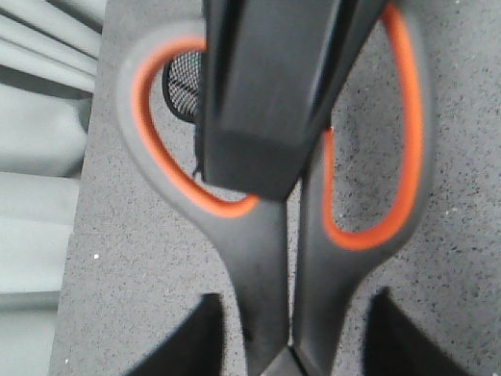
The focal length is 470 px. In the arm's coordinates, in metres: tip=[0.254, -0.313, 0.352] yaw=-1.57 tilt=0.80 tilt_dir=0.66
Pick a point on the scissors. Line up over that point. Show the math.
Scissors: pixel (247, 227)
Where the gripper would land: (294, 328)
Error right in the picture ≈ -0.003 m
Error up in the picture ≈ 0.022 m
Picture right, in the arm's axes = (cos(yaw), sin(yaw)) = (cos(-1.57), sin(-1.57)) = (0.001, -1.000)
Picture up, in the arm's axes = (-sin(yaw), cos(yaw)) = (1.000, 0.001)
Move = error right × picture right + error up × picture up = -0.003 × (0.001, -1.000) + 0.022 × (1.000, 0.001) = (0.022, 0.003) m
New position = tip + move = (0.254, -0.313) + (0.022, 0.003) = (0.276, -0.310) m
Distance to move = √(0.022² + 0.003²) = 0.022 m
Already lined up (within 0.02 m)? 0.022 ≥ 0.02, so no
